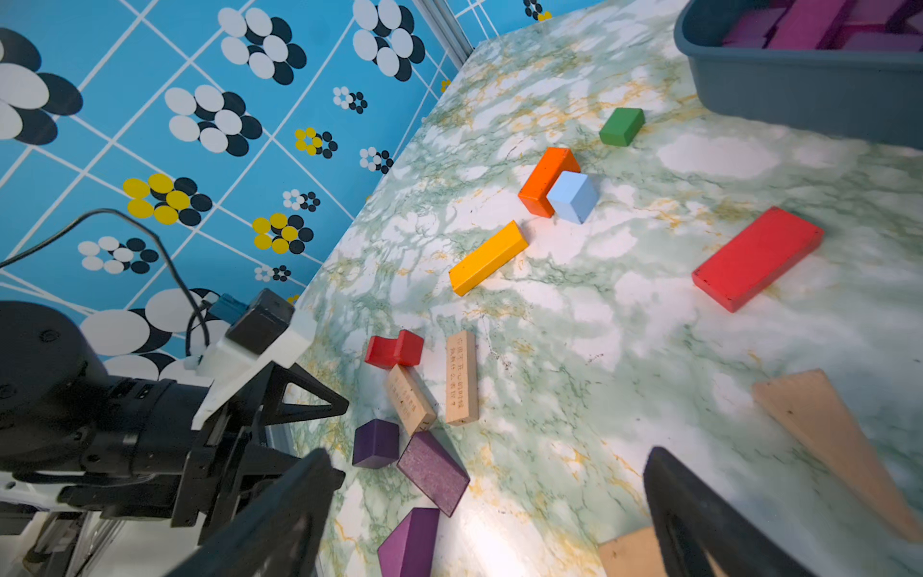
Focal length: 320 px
Sweeping your eyes left to right across the picture, which one do you see second, the purple bar located at (x=860, y=43) or the tan block located at (x=459, y=345)? Answer: The purple bar
If the camera's far clipping plane were pulled steadily inward, which of the yellow bar located at (x=479, y=265) or the purple bar located at (x=860, y=43) would get clipped first? Answer: The yellow bar
When shrinking the frame from the right edge only, which survives the crop longest, the purple brick located at (x=428, y=465) or the purple bar located at (x=860, y=43)? Answer: The purple brick
